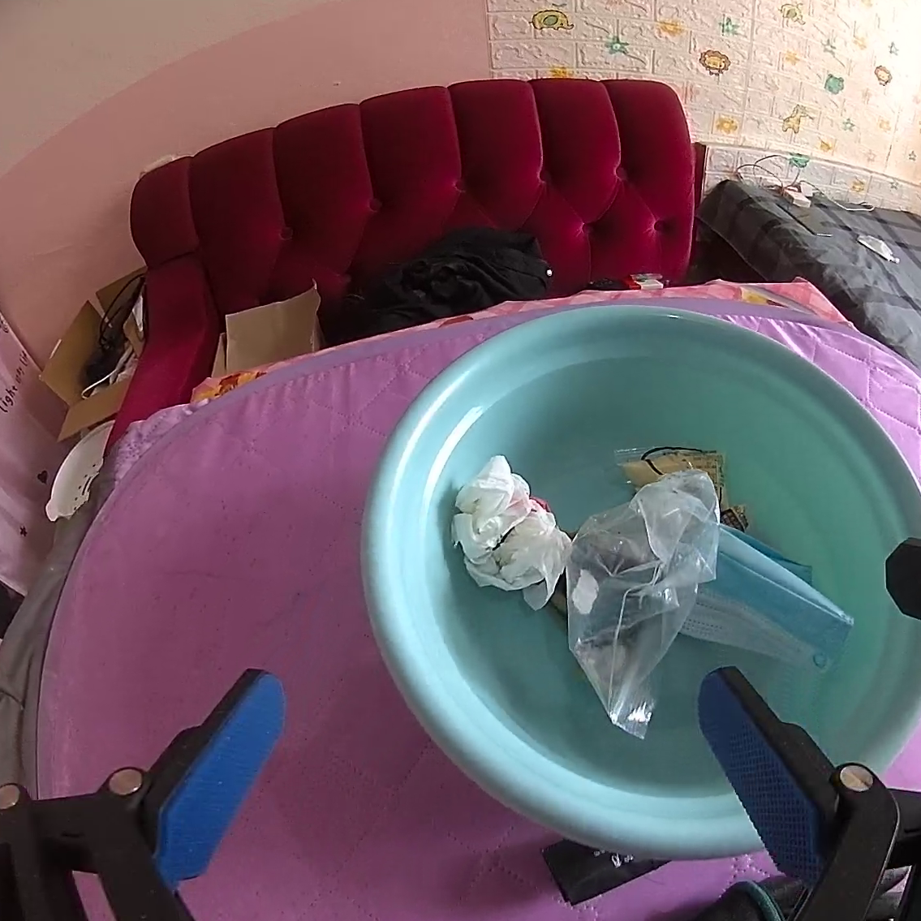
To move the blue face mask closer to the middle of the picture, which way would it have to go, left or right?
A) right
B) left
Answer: B) left
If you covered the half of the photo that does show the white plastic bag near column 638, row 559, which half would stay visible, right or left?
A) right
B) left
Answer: B) left
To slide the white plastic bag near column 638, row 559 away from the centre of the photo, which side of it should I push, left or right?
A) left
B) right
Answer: A) left
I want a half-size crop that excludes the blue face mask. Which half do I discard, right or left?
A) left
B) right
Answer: B) right
